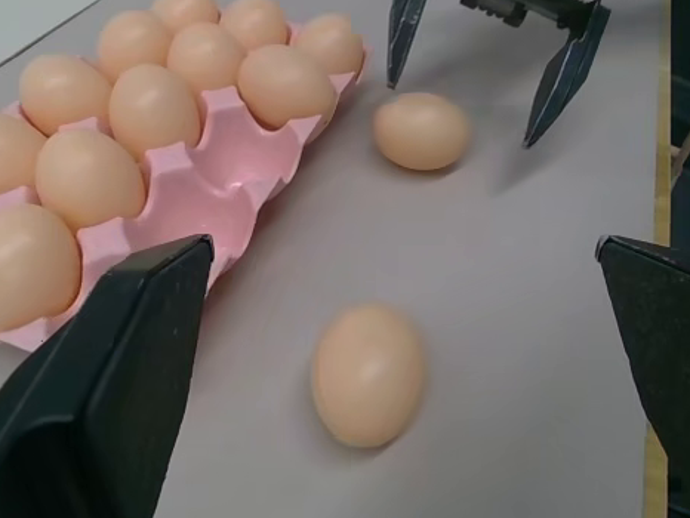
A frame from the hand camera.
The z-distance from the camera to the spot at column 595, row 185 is 0.289 meters.
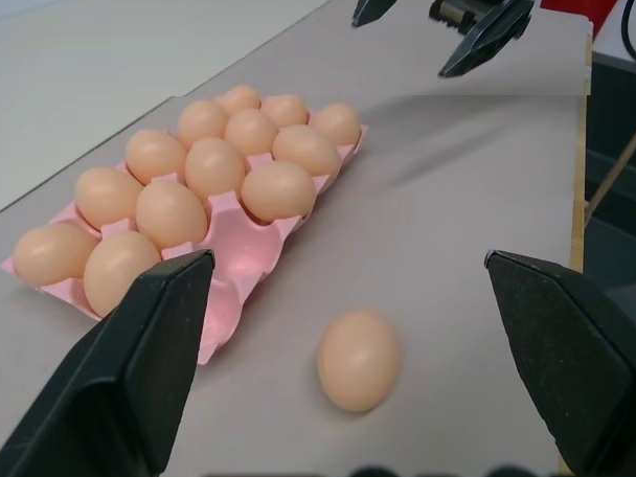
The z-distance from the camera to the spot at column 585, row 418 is 0.068 meters.
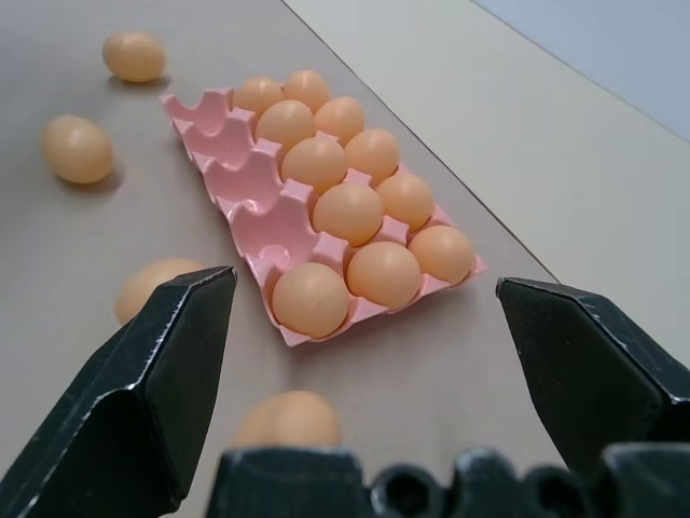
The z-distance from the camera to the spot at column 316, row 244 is 0.248 meters.
